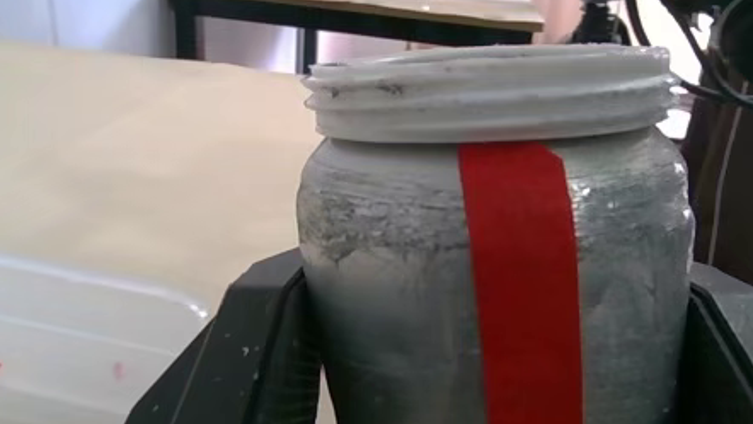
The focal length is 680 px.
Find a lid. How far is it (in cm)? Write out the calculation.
Location: (556, 91)
Edges: (308, 100), (670, 87)
Span in pixels = √((670 − 308)² + (100 − 87)²) = 362 px
Actual span ≈ 3.9 cm
Depth = focal length × actual span / span in pixels = 680 × 3.9 / 362 = 7.3 cm
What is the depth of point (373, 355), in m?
0.073
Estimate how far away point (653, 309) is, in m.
0.070
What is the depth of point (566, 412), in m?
0.068
